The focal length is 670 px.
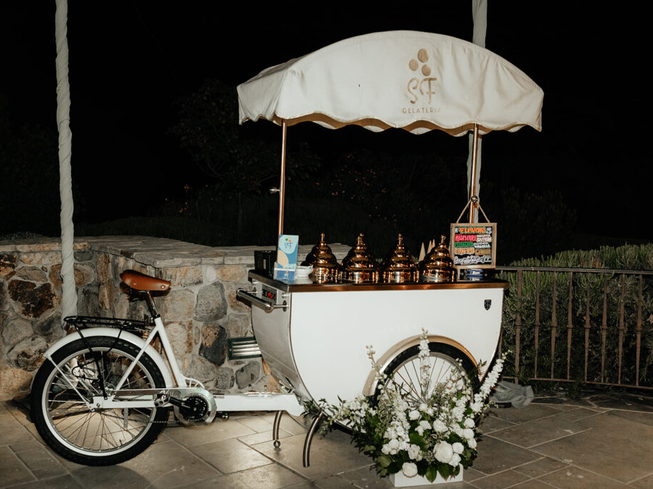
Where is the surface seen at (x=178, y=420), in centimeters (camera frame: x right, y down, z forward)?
(-92, 110, 417)

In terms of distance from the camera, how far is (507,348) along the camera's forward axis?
5721 millimetres

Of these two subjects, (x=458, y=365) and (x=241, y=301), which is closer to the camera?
(x=458, y=365)

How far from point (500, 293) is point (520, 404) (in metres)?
1.38

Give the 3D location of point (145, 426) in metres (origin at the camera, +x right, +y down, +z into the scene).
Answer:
(-1.09, 1.09, 3.99)

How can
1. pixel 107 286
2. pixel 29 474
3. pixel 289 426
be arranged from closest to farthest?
1. pixel 29 474
2. pixel 289 426
3. pixel 107 286

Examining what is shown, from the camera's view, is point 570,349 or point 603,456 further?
point 570,349

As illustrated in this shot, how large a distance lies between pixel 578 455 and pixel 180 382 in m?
2.49

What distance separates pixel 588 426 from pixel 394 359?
179cm

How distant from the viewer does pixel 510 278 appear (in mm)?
6397

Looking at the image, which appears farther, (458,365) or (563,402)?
(563,402)

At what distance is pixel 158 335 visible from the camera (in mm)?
4666

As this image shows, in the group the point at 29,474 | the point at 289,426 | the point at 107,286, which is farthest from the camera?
the point at 107,286

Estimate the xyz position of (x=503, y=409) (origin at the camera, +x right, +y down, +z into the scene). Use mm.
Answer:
(1336, 1250, 5077)

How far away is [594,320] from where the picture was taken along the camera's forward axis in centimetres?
587

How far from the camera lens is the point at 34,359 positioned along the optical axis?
5.36m

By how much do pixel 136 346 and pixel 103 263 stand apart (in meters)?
1.81

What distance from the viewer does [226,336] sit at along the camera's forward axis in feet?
15.9

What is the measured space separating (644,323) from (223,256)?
3612 mm

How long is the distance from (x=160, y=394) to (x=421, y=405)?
1526 mm

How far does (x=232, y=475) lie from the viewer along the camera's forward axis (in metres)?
3.78

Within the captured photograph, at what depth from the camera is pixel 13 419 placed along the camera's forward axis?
4.67 m

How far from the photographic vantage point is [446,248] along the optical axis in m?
4.22
